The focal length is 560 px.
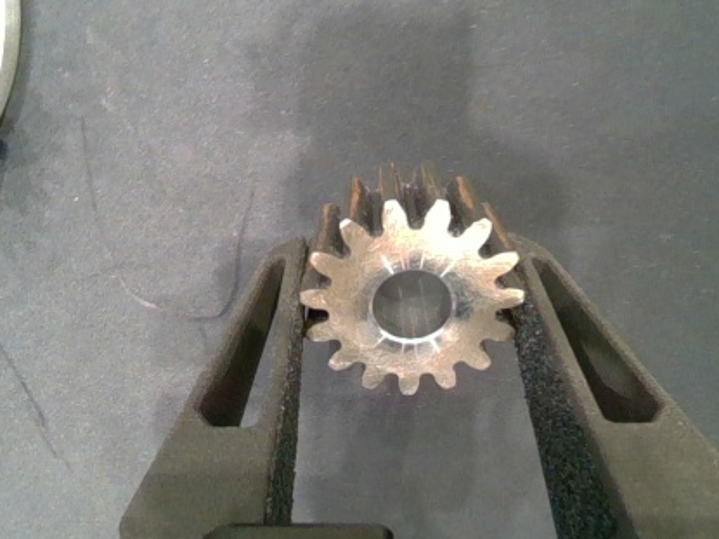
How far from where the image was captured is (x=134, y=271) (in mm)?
175

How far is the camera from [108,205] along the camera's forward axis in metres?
0.17

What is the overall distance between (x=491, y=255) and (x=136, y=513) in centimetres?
6.9

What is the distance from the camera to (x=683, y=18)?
5.85 inches

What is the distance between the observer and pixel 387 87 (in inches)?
6.10

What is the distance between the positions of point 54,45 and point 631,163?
16.4cm

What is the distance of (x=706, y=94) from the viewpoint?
0.508ft

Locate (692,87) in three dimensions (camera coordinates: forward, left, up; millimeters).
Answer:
(154, -90, 49)

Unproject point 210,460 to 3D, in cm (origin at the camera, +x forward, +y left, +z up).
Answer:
(7.0, 1.9, -2.4)

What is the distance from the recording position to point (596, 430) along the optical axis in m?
0.07

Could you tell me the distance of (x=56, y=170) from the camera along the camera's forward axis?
16.4cm

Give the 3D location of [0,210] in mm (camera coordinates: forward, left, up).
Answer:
(169, 109, 18)

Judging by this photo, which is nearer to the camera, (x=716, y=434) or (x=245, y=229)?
(x=245, y=229)

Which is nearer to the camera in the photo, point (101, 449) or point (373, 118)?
point (373, 118)

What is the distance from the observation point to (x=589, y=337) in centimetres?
9.3

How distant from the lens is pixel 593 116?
0.515ft

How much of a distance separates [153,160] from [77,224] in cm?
3.3

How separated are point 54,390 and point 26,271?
4.4 cm

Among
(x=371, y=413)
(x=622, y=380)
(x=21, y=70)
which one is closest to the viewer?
(x=622, y=380)

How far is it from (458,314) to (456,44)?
0.271 ft

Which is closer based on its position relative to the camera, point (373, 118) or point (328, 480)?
point (373, 118)

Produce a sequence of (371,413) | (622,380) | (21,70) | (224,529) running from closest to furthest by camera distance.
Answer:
(224,529)
(622,380)
(21,70)
(371,413)

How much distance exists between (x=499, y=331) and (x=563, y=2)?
0.10 metres
